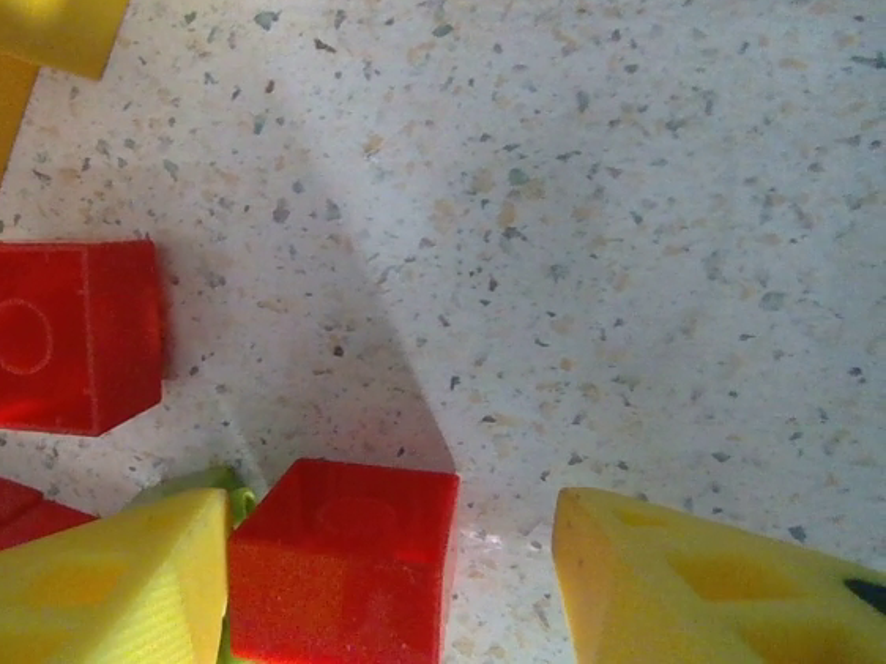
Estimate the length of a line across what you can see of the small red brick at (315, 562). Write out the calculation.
True size ≈ 3.2 cm
Edge pixels: (228, 558), (450, 569)
Size in pixels = √((450 − 228)² + (569 − 558)²) = 222 px
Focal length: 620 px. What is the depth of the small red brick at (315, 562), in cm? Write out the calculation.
Depth = focal length × true size / size in pixels = 620 × 3.2 / 222 = 8.9 cm
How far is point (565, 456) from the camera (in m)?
0.109
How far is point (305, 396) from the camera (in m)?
0.118
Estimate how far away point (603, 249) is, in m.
0.103
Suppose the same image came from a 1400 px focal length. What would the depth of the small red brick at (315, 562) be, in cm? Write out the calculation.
Depth = focal length × true size / size in pixels = 1400 × 3.2 / 222 = 20.2 cm
